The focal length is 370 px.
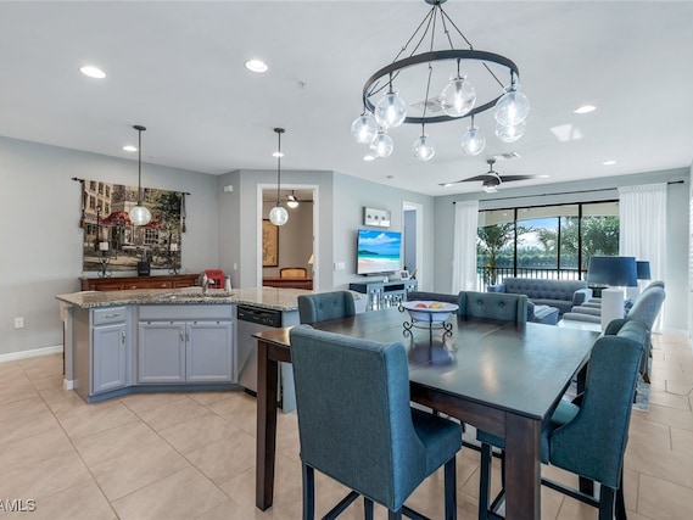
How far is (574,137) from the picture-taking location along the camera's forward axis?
430cm

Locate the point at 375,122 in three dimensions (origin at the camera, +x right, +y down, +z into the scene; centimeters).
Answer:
(17, -82, 223)

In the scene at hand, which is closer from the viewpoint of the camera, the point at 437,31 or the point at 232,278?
the point at 437,31

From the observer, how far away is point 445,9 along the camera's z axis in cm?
205

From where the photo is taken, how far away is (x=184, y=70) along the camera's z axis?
2767mm

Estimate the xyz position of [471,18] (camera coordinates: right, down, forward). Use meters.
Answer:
(0.71, -1.38, 2.13)

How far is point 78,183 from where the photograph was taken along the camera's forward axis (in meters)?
4.92

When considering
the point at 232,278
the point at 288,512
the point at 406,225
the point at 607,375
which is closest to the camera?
the point at 607,375

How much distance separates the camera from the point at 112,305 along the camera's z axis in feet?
10.4

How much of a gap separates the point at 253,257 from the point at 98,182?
7.74 feet

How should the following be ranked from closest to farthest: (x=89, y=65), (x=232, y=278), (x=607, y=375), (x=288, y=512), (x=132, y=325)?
(x=607, y=375) → (x=288, y=512) → (x=89, y=65) → (x=132, y=325) → (x=232, y=278)

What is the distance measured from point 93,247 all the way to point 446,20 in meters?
5.10

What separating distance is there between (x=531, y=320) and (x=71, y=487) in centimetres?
405

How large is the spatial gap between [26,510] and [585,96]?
4726 millimetres

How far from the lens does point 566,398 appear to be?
3.10 m

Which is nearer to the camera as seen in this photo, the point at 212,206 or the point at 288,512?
the point at 288,512

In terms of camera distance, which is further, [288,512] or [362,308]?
[362,308]

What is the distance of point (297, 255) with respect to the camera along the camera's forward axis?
386 inches

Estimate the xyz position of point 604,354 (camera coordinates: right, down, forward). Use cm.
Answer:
(94, 35, 138)

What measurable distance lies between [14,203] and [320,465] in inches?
201

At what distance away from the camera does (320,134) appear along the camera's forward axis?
420 centimetres

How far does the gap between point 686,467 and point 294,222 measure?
27.8 feet

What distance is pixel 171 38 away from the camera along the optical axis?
236cm
